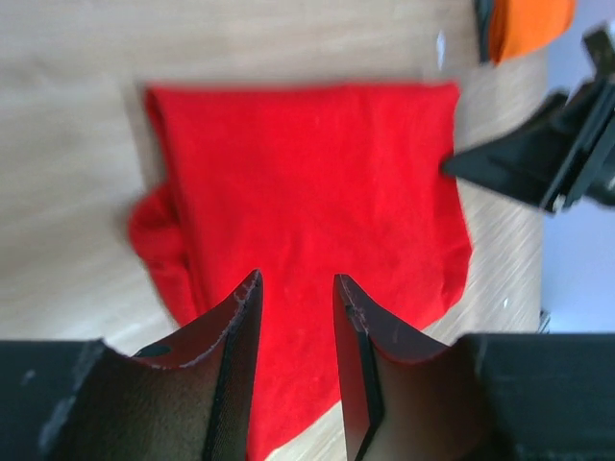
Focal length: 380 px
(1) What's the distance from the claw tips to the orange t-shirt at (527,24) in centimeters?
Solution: 39.6 cm.
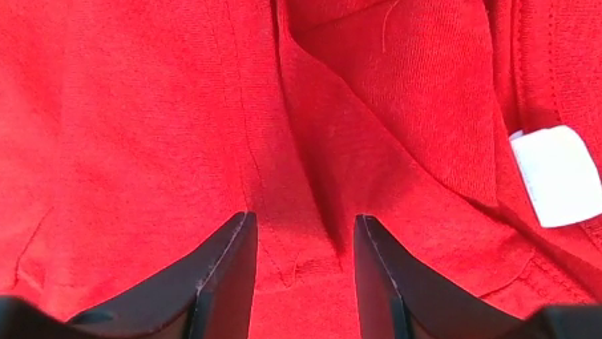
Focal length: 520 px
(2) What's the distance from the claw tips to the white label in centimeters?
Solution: 7.1 cm.
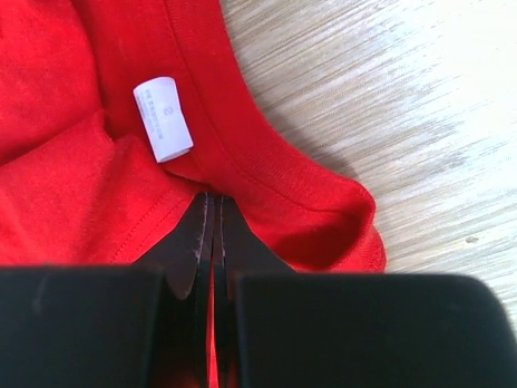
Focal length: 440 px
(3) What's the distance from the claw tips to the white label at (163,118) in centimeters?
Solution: 3.4 cm.
